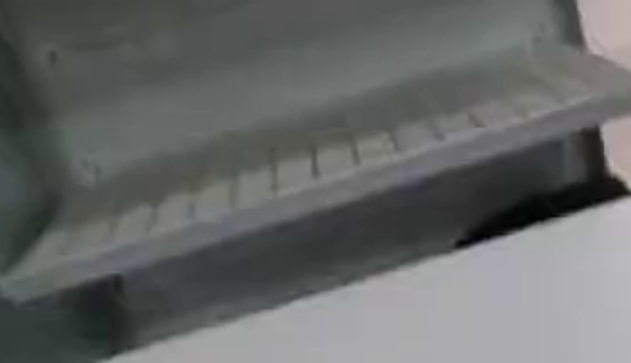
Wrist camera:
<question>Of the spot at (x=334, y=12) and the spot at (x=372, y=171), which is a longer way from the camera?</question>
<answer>spot at (x=334, y=12)</answer>
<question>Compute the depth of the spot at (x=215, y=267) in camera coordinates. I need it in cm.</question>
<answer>133</answer>
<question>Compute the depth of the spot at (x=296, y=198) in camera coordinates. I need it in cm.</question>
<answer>96</answer>
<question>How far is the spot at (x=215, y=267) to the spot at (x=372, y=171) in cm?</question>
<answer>47</answer>
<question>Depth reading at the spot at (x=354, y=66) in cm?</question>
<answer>128</answer>
